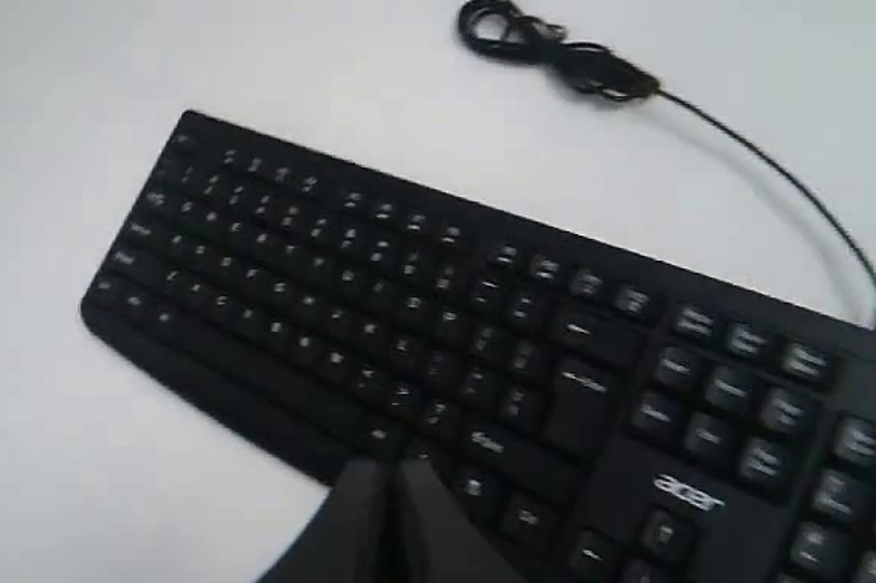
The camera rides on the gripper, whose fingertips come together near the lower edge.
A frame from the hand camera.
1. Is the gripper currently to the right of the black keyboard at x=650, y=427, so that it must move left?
no
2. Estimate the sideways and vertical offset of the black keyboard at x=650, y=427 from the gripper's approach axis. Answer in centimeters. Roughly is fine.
10 centimeters right and 6 centimeters down
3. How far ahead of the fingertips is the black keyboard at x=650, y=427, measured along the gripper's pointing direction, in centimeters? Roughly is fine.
16 centimeters
